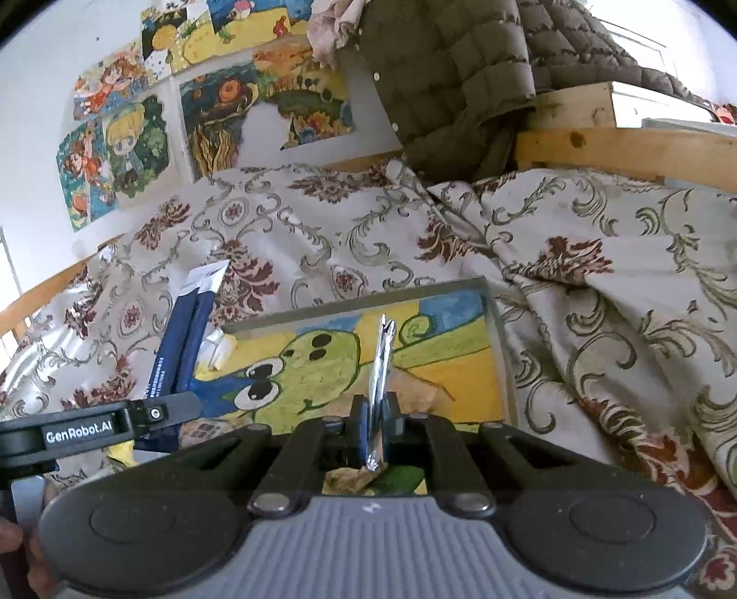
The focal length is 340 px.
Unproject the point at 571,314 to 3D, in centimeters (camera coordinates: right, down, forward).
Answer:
(16.8, -0.5, 25.4)

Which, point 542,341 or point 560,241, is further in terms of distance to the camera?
point 560,241

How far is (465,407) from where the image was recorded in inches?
9.31

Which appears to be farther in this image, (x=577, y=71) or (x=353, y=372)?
(x=577, y=71)

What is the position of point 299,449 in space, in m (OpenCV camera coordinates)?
(-0.017, 0.030, 0.074)

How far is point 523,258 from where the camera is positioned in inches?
15.14

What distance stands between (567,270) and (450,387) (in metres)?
0.15

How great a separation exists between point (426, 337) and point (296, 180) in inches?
19.53

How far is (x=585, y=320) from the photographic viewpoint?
0.24 m

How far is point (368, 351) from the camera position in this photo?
0.34 metres

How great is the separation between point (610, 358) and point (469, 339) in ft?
0.43

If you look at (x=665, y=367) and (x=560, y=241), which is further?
(x=560, y=241)

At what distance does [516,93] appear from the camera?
414mm

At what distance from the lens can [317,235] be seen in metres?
0.55

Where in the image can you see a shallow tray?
(495, 331)

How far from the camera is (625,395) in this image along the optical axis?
183mm

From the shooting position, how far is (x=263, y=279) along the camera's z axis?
0.52m

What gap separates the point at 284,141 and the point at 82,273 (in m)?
0.71
